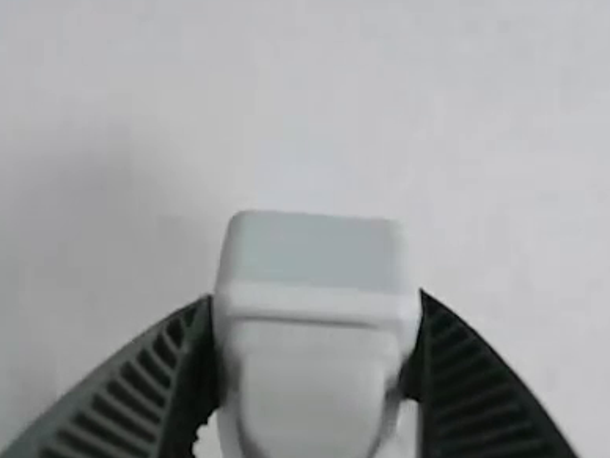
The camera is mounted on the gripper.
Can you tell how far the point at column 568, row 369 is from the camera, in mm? Around 202 mm.
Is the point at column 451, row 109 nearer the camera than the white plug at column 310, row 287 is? No.
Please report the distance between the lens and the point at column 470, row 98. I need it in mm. Around 227 mm.
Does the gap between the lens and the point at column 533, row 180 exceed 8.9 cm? Yes.
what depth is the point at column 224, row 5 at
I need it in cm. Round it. Around 23 cm.
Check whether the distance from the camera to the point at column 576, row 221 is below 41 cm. Yes.
